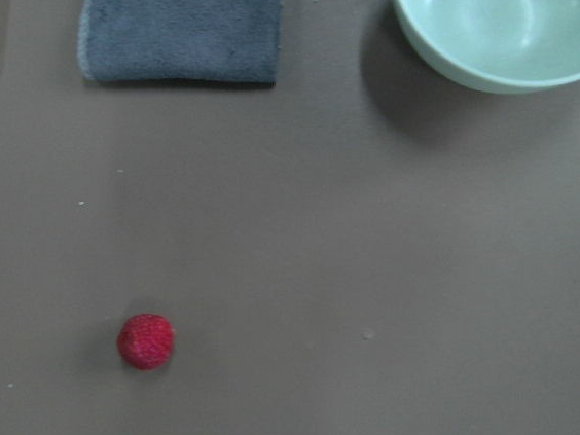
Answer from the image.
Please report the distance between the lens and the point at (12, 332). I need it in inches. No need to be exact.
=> That's 11 inches.
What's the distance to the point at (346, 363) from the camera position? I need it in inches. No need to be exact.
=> The depth is 11 inches.
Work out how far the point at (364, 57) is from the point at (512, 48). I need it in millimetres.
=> Estimated: 88 millimetres.
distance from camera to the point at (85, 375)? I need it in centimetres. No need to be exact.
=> Roughly 28 centimetres.
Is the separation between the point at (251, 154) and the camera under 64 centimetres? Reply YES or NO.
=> YES
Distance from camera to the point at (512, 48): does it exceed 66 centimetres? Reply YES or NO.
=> NO
